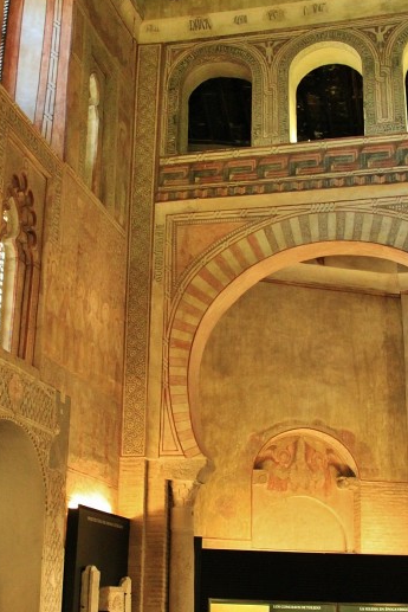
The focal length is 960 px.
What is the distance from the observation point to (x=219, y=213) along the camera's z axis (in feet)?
39.6

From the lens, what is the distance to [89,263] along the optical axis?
36.1 feet

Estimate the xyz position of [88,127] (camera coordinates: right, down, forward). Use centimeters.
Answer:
(-140, -215, 1161)

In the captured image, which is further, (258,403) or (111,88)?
(258,403)

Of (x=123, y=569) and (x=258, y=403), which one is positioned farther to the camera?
(x=258, y=403)

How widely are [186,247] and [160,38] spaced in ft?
10.3

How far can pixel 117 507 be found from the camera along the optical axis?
11374 millimetres

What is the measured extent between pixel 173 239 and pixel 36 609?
16.4 feet

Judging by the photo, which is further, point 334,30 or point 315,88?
point 315,88

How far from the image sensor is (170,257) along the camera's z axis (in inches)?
478

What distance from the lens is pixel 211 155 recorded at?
12330 millimetres

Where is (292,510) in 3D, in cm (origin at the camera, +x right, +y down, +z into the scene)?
(141, 325, 1534)

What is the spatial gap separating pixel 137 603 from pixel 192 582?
0.66 meters

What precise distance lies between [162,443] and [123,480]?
2.06 feet

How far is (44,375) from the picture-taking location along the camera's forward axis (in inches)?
377

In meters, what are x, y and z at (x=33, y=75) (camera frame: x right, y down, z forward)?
(-1.84, -2.50, 10.44)

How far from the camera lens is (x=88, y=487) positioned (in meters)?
10.5

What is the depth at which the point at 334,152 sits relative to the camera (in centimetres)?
1194

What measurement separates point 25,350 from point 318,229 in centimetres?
415

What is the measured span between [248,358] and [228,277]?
13.4 feet

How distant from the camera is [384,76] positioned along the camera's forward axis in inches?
481
